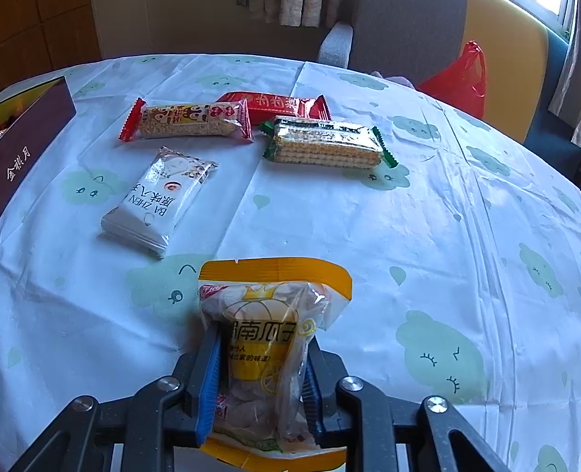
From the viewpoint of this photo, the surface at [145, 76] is 32.9cm away.
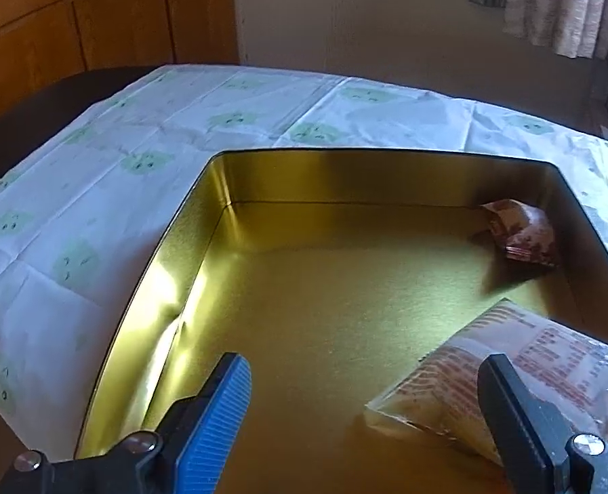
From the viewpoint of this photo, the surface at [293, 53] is 156.9cm away.
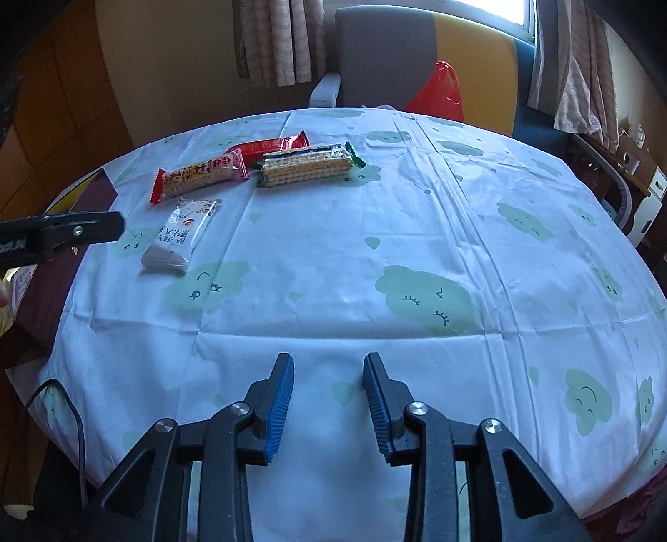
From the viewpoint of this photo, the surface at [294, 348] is 13.5cm away.
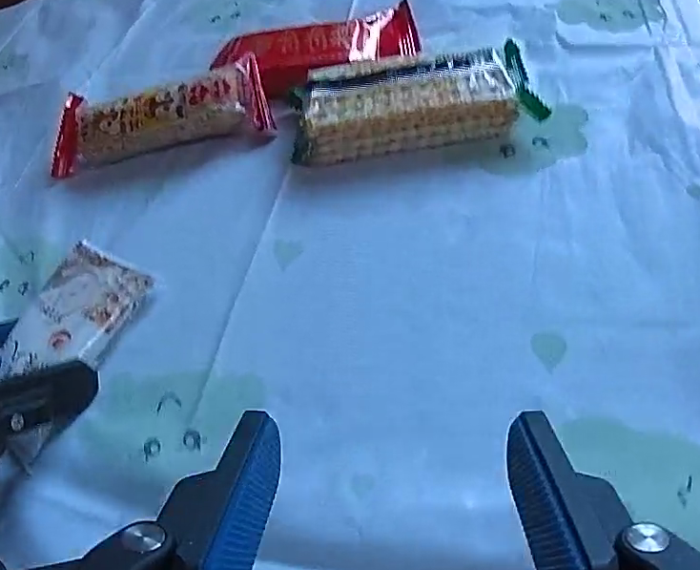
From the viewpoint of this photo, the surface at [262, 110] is 26.3cm away.
